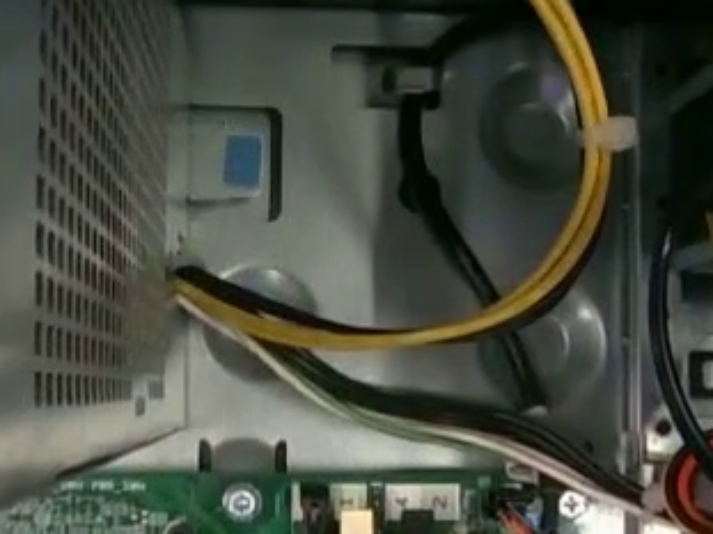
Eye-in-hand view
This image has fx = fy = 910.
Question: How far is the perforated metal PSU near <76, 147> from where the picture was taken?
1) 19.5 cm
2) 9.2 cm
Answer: 2) 9.2 cm

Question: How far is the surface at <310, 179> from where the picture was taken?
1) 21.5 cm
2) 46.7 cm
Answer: 1) 21.5 cm

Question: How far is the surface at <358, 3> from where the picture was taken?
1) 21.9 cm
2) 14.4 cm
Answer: 1) 21.9 cm

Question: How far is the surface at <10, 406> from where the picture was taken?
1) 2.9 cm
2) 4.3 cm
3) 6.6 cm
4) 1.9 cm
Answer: 3) 6.6 cm

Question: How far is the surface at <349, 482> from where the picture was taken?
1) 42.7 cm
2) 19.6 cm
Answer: 2) 19.6 cm

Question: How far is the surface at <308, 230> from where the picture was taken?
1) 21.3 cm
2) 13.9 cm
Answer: 1) 21.3 cm

